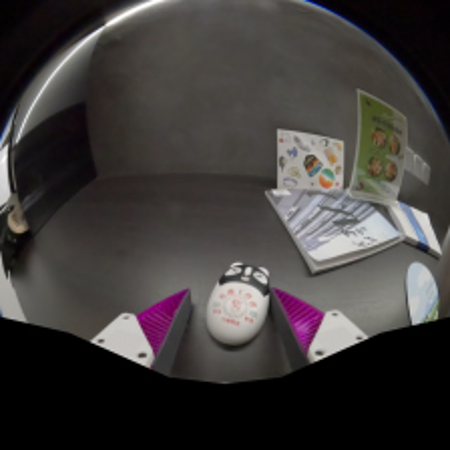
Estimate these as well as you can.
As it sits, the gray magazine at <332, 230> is 0.028 metres tall.
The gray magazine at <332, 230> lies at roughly 0.277 metres from the camera.
